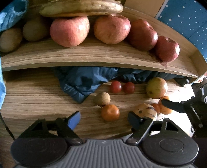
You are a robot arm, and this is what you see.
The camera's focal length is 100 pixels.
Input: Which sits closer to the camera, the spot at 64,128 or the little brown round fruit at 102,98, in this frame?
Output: the spot at 64,128
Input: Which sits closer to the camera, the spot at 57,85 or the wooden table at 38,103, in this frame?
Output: the wooden table at 38,103
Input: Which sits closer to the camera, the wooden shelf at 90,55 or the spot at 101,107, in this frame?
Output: the wooden shelf at 90,55
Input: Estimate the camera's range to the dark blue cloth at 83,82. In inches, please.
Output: 6.6 inches
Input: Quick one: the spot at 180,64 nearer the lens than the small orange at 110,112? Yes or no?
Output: no
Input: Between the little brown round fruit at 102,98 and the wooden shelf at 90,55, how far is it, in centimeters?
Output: 7.7 centimeters
